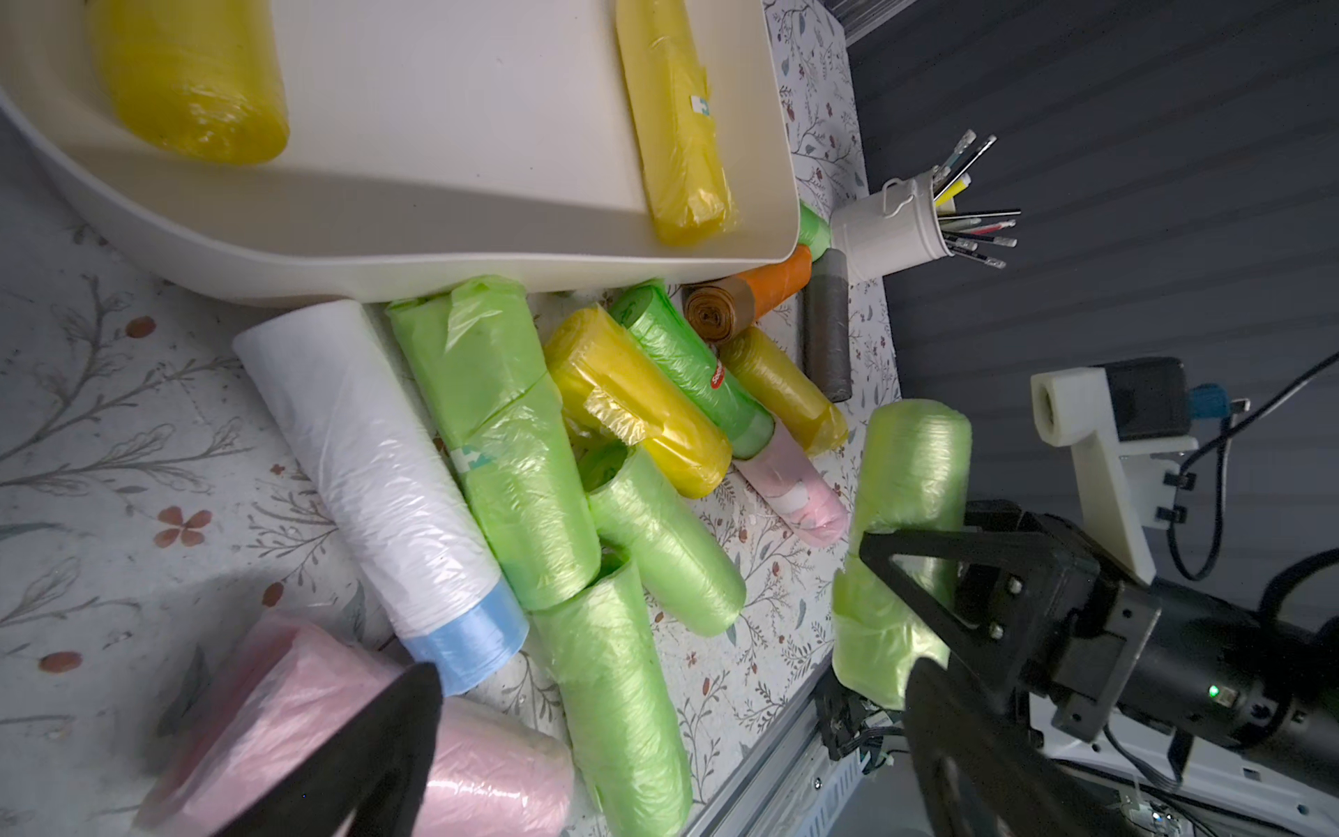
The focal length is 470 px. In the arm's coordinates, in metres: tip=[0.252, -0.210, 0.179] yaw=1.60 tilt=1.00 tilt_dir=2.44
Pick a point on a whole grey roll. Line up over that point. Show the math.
Whole grey roll: at (825, 306)
Going straight down, the gripper lands at: (438, 609)
Error right in the picture ≈ 0.352 m
Error up in the picture ≈ 0.228 m
Picture right, in the arm's axes = (cos(yaw), sin(yaw)) = (cos(1.60), sin(1.60)) = (-0.029, 1.000)
Picture up, in the arm's axes = (-sin(yaw), cos(yaw)) = (-1.000, -0.029)
Move = error right × picture right + error up × picture up = 0.352 × (-0.029, 1.000) + 0.228 × (-1.000, -0.029) = (-0.238, 0.345) m
New position = tip + move = (0.252, -0.210) + (-0.238, 0.345) = (0.014, 0.135) m
Distance to move = √((-0.238)² + 0.345²) = 0.419 m
Lined up before moving (within 0.02 m)? 0.419 ≥ 0.02, so no
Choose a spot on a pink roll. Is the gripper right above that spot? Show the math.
Pink roll: at (778, 472)
Going straight down, the gripper lands at: (438, 609)
Error right in the picture ≈ 0.241 m
Error up in the picture ≈ 0.065 m
Picture right, in the arm's axes = (cos(yaw), sin(yaw)) = (cos(1.60), sin(1.60)) = (-0.029, 1.000)
Picture up, in the arm's axes = (-sin(yaw), cos(yaw)) = (-1.000, -0.029)
Move = error right × picture right + error up × picture up = 0.241 × (-0.029, 1.000) + 0.065 × (-1.000, -0.029) = (-0.072, 0.239) m
New position = tip + move = (0.252, -0.210) + (-0.072, 0.239) = (0.180, 0.029) m
Distance to move = √((-0.072)² + 0.239²) = 0.250 m
Lined up (within 0.02 m)? 0.250 ≥ 0.02, so no
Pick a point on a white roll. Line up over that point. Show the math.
White roll: at (314, 358)
Going straight down, the gripper lands at: (438, 609)
Error right in the picture ≈ -0.050 m
Error up in the picture ≈ 0.080 m
Picture right, in the arm's axes = (cos(yaw), sin(yaw)) = (cos(1.60), sin(1.60)) = (-0.029, 1.000)
Picture up, in the arm's axes = (-sin(yaw), cos(yaw)) = (-1.000, -0.029)
Move = error right × picture right + error up × picture up = -0.050 × (-0.029, 1.000) + 0.080 × (-1.000, -0.029) = (-0.079, -0.052) m
New position = tip + move = (0.252, -0.210) + (-0.079, -0.052) = (0.173, -0.262) m
Distance to move = √((-0.079)² + (-0.052)²) = 0.095 m
Lined up before moving (within 0.02 m)? 0.095 ≥ 0.02, so no
